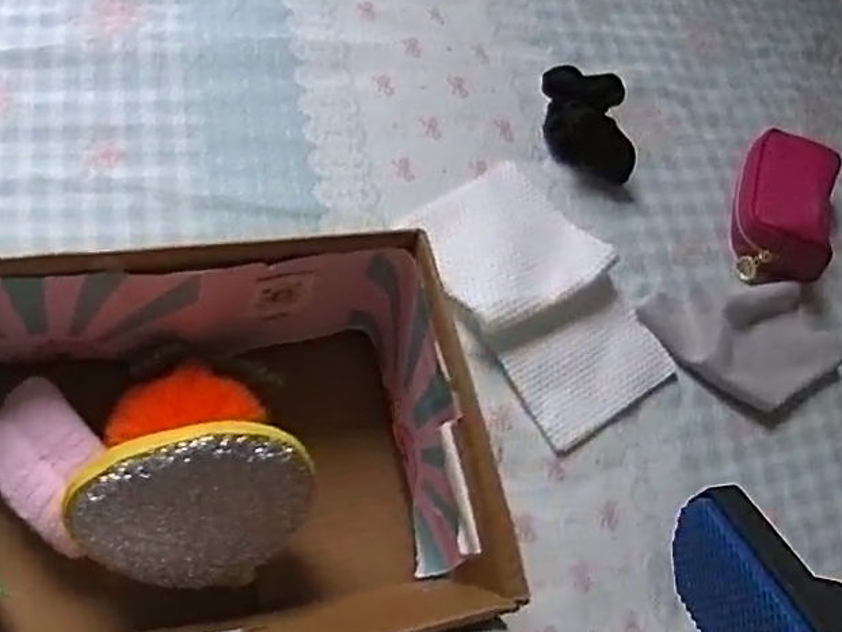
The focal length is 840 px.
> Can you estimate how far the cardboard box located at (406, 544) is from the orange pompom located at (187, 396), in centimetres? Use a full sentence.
In the real scene, the orange pompom located at (187, 396) and the cardboard box located at (406, 544) are separated by 13.1 centimeters, point to point.
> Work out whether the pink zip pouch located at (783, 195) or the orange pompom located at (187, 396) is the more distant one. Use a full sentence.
Seen from the camera, of the pink zip pouch located at (783, 195) and the orange pompom located at (187, 396) the further one is the pink zip pouch.
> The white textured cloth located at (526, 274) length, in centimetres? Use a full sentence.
A ruler laid along the white textured cloth located at (526, 274) would read about 16.1 centimeters.
